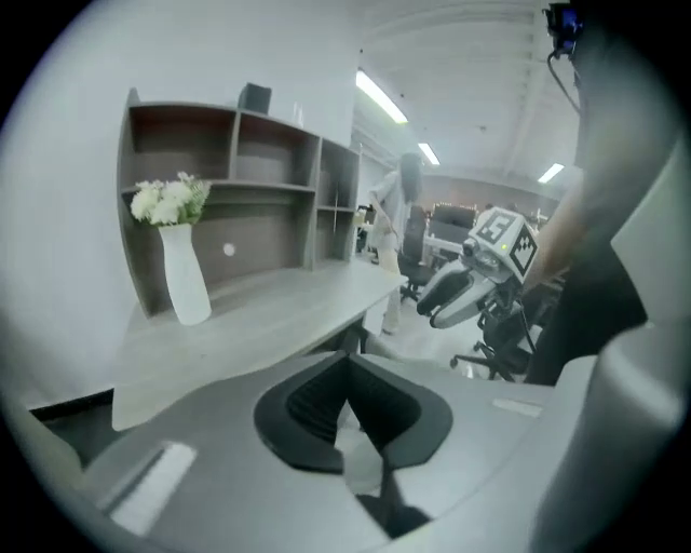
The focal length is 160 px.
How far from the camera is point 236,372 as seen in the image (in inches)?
9.73

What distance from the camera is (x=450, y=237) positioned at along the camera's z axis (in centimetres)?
229.5

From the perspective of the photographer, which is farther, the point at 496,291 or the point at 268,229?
the point at 268,229

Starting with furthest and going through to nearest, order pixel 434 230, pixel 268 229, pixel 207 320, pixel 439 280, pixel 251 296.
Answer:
pixel 434 230, pixel 268 229, pixel 251 296, pixel 207 320, pixel 439 280

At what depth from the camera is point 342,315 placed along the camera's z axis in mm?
461

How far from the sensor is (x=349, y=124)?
77.3cm

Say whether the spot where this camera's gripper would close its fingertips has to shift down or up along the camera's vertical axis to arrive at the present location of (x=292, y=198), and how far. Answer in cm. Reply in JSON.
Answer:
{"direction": "up", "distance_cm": 40.2}

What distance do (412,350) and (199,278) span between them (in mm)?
1501

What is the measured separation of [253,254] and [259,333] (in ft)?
1.351

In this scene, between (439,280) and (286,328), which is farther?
(286,328)

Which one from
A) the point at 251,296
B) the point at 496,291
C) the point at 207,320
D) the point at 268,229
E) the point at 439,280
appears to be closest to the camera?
the point at 496,291

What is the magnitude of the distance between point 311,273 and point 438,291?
56.8 cm

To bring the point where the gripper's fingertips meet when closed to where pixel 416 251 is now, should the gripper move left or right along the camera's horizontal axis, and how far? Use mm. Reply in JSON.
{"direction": "right", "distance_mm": 908}

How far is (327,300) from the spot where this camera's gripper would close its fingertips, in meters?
0.423

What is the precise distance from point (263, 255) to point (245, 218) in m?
0.177

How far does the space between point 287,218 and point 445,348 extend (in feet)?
5.345

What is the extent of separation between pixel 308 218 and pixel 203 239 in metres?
0.426

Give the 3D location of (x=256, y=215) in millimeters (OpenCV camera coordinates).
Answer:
(-374, -246, 596)

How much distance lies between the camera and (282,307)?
0.463 meters

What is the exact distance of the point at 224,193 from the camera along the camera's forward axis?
45.0cm

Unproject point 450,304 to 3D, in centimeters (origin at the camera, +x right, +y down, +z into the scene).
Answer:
(13.0, 3.6, 18.4)

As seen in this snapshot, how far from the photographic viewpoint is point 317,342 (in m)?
0.366

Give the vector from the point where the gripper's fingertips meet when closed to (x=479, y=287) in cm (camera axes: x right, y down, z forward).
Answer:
(16.5, -3.7, 7.0)

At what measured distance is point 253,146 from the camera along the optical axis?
0.475m

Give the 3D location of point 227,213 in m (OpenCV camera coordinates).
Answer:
(-0.450, -0.232, 0.507)

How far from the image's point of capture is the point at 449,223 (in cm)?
227.7

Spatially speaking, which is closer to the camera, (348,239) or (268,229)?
(268,229)
